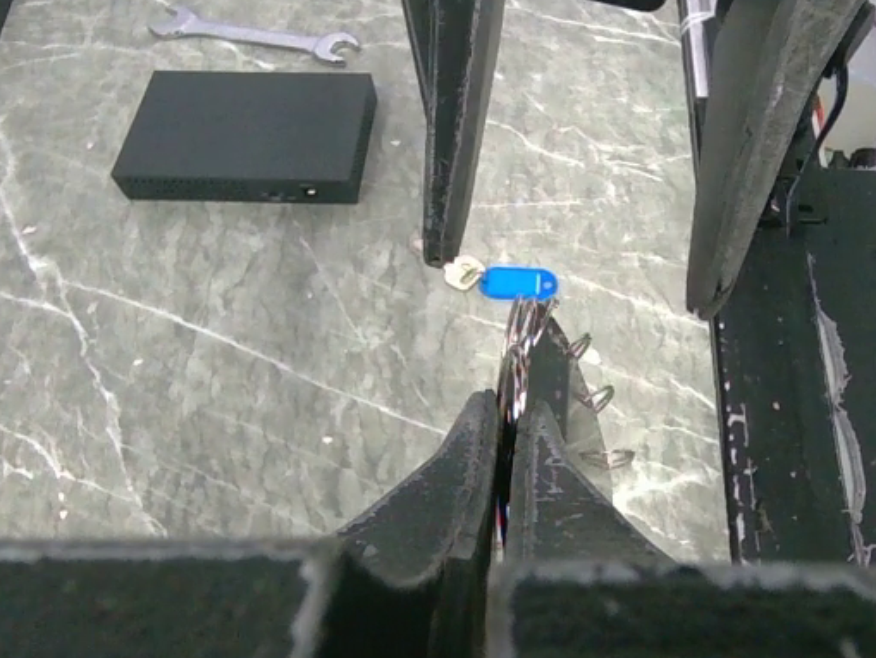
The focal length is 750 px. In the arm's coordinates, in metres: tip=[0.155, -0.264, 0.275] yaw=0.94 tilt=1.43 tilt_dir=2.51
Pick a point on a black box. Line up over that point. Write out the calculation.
Black box: pixel (241, 136)
Spot straight below the gripper: (544, 627)
Gap right in the picture ≈ -0.205 m
Gap up in the picture ≈ 0.303 m
Picture right, in the arm's axes = (cos(yaw), sin(yaw)) = (cos(0.94), sin(0.94)) = (0.590, 0.808)
Picture up, in the arm's axes = (-sin(yaw), cos(yaw)) = (-0.808, 0.590)
Move = gap right × picture right + gap up × picture up = -0.205 × (0.590, 0.808) + 0.303 × (-0.808, 0.590) = (-0.366, 0.013) m
New position = tip + move = (0.155, -0.264) + (-0.366, 0.013) = (-0.211, -0.251) m
Distance to move = √((-0.366)² + 0.013²) = 0.366 m
Lined up already (within 0.02 m)? 0.366 ≥ 0.02, so no
